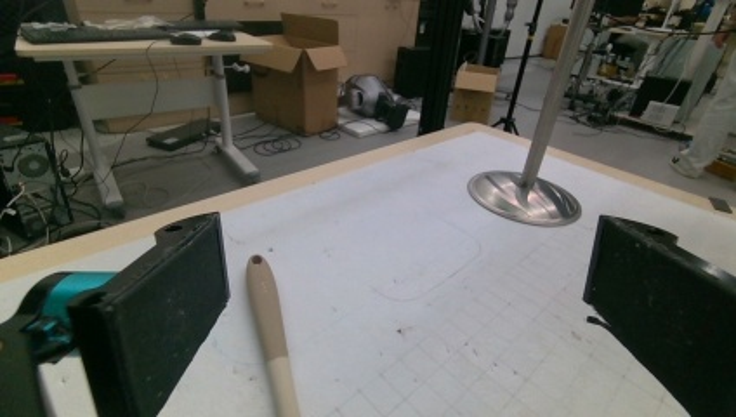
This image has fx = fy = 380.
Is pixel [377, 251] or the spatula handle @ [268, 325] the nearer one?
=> the spatula handle @ [268, 325]
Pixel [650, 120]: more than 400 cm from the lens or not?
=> No
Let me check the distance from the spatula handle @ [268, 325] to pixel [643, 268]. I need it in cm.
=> Estimated: 26.0 cm.
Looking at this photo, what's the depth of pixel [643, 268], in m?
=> Close to 0.070 m.
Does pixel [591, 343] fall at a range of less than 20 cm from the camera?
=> No
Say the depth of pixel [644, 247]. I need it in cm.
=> Close to 7.0 cm.
